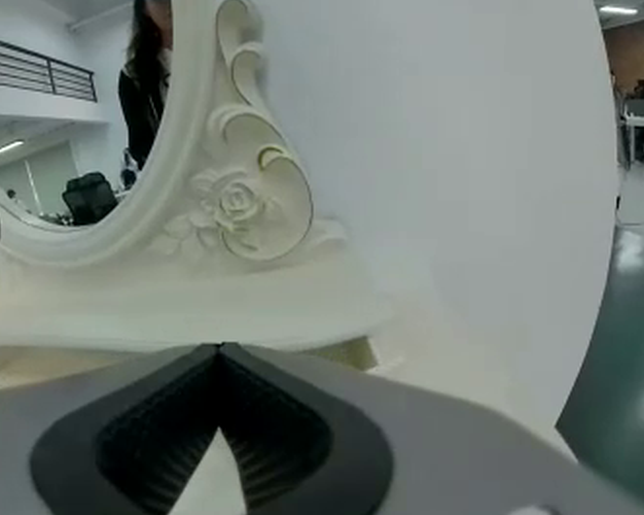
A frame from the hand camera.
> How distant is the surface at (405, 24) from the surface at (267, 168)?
24.2 cm.
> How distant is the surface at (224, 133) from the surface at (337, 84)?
14.0 cm.
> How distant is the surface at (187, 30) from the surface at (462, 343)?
47.5 cm.
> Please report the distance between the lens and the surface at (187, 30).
23.0 cm.
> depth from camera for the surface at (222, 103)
27.4 cm.
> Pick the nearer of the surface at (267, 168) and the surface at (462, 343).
The surface at (267, 168).
